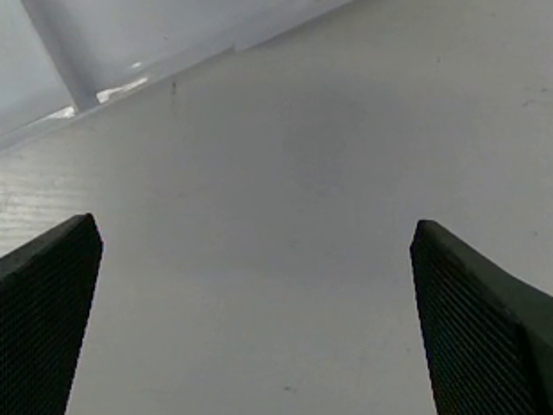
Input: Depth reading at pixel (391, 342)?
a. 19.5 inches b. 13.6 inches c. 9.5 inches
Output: b
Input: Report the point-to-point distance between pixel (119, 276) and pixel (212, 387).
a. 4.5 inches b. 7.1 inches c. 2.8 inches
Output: c
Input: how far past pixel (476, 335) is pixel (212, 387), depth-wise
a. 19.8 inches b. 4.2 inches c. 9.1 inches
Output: c
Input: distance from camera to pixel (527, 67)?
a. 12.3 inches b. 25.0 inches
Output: a
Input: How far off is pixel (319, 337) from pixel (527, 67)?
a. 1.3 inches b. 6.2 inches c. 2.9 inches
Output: b
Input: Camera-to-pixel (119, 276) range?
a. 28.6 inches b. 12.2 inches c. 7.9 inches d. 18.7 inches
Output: b
